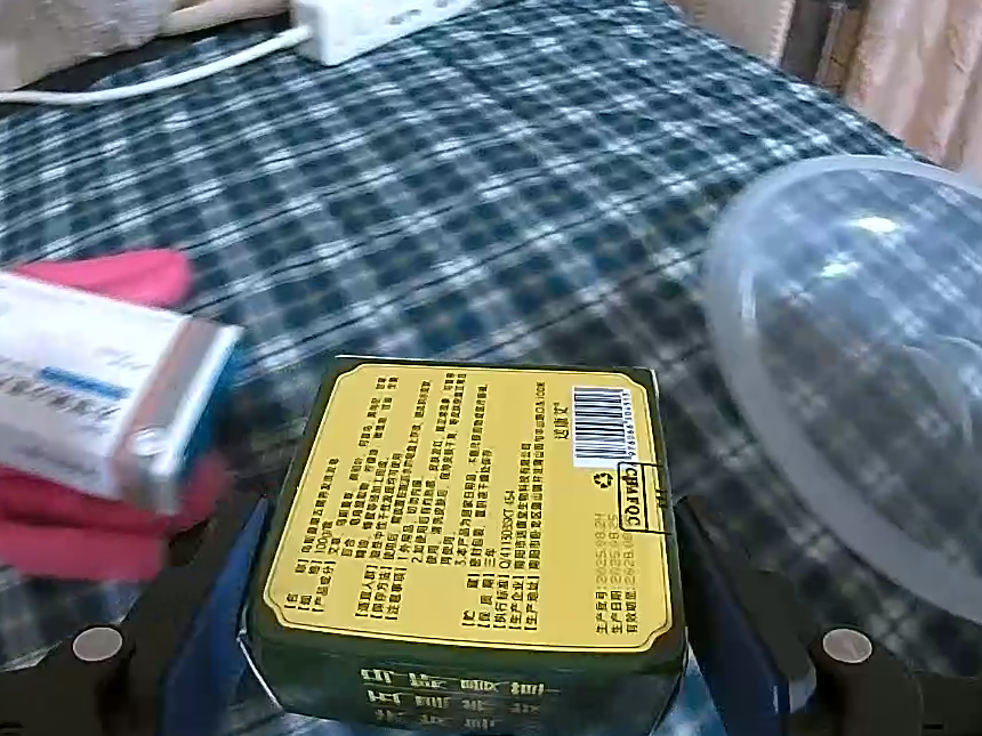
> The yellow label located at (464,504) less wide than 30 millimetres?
No.
